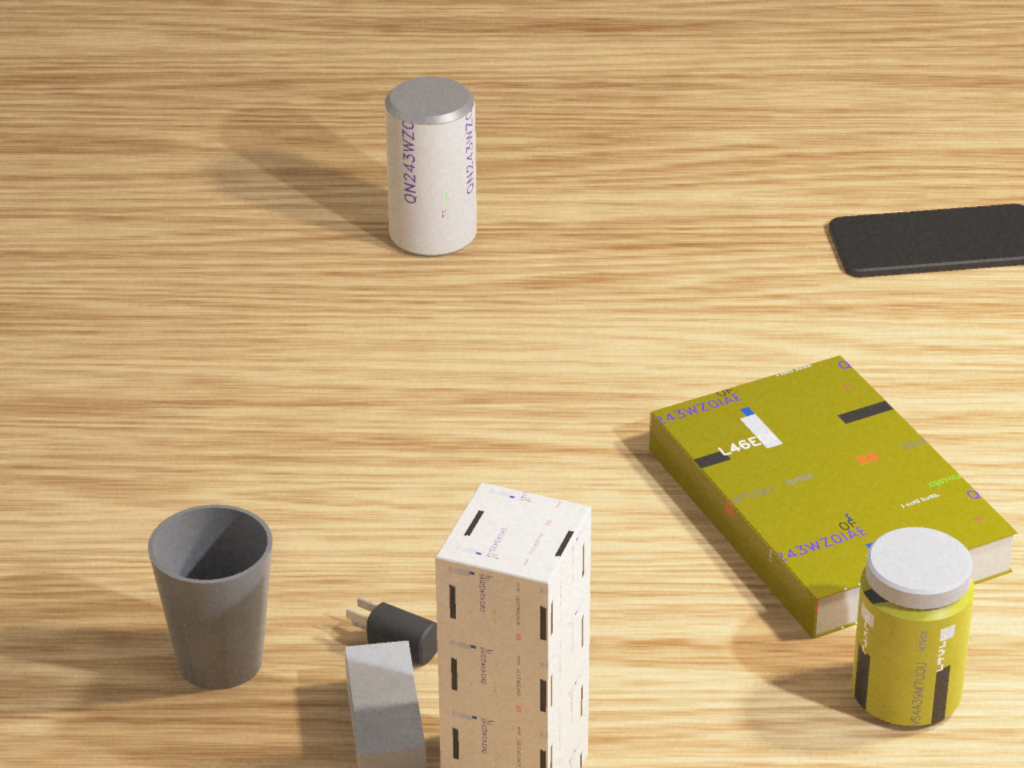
Operator: How far does the camera sit from the point at (866, 213)? Roughly is fine.
Robot: Approx. 2.2 m.
Operator: Estimate the real-world distance between the box at (514, 632) and the cup at (214, 591). Roughly is fine.
Robot: Approx. 0.2 m.
Operator: The point at (410, 124) vs the plug at (397, 629), which is nearer the lens?
Robot: The plug at (397, 629).
Operator: What depth would a depth sensor at the camera report for the block at (384, 706)? Roughly is fine.
Robot: Approx. 1.7 m.
Operator: In the actual world, the point at (866, 213) is how far from the block at (384, 706)? Roughly is fine.
Robot: Approx. 0.7 m.
